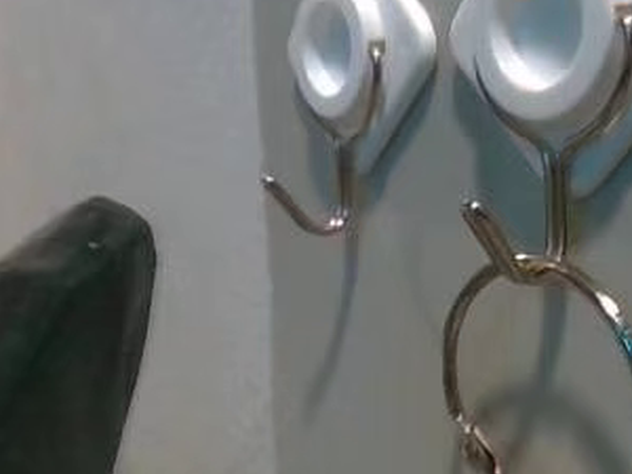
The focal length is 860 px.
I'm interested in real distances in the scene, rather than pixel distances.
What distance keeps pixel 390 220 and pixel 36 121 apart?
33.5 cm

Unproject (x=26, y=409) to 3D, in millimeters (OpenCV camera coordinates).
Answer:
(-22, 13, 66)

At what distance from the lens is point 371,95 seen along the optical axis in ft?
0.549

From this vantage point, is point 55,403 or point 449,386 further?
point 449,386

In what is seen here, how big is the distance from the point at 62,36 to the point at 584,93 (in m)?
0.334

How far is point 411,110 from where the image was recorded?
0.531 feet

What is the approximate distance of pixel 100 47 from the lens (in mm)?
349

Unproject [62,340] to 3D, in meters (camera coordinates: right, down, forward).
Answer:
(-0.021, 0.008, 0.072)

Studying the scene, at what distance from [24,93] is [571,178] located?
0.412 metres

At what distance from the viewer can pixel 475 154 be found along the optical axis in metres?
0.146

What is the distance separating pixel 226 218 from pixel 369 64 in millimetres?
93

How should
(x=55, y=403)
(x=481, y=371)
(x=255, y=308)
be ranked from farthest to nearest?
(x=255, y=308) → (x=481, y=371) → (x=55, y=403)

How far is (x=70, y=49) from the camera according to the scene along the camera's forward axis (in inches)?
15.34

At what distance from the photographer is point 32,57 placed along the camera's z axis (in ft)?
1.505

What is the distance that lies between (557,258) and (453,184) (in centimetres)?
2.7

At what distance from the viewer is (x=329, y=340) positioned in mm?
198

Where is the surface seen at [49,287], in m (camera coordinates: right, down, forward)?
(-0.023, 0.004, 0.074)

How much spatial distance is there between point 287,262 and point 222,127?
0.171ft

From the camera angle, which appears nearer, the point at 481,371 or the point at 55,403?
the point at 55,403

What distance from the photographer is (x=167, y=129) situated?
0.931 feet

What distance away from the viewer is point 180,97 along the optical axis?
27.2cm

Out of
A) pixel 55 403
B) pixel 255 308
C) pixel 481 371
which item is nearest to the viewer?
pixel 55 403
